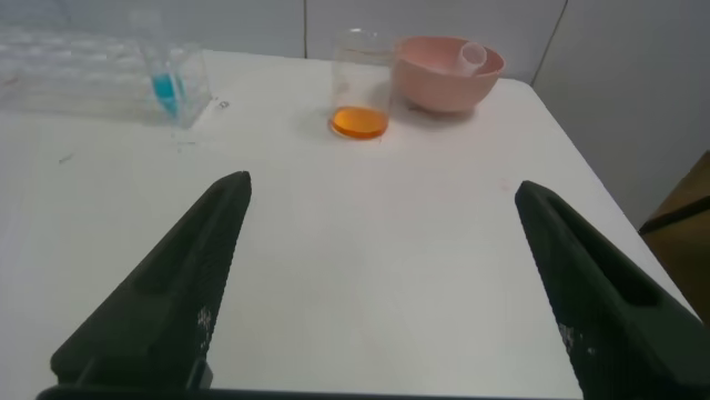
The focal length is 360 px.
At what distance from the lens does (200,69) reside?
1.485 ft

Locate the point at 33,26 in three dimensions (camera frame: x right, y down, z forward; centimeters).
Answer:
(-53.1, -29.6, 59.5)

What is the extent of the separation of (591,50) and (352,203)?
52.0 cm

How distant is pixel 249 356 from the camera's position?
0.24m

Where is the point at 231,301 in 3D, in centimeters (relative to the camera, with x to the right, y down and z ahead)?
(-8.9, 7.2, 26.6)

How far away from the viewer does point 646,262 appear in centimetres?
32.1

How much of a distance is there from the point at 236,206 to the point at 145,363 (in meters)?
0.05

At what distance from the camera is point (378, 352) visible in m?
0.24

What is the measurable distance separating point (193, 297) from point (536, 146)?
1.560 feet

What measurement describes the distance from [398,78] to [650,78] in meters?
0.47

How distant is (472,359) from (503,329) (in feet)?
0.12

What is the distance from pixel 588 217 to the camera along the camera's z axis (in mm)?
363

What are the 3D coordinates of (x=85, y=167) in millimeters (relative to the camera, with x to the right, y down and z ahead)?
(-277, -38, 371)

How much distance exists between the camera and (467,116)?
1.660 feet

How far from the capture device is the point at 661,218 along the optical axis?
3.529 feet

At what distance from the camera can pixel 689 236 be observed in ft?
4.32

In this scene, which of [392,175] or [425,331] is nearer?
[425,331]

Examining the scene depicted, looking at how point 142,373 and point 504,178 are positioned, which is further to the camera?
point 504,178

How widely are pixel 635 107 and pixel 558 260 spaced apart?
738mm

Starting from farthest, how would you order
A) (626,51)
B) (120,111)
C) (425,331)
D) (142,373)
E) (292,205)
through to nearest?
(626,51), (120,111), (292,205), (425,331), (142,373)

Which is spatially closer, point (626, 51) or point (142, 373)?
point (142, 373)

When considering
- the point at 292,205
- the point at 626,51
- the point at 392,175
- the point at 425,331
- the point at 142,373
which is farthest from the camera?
the point at 626,51

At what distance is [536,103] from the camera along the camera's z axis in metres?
0.55
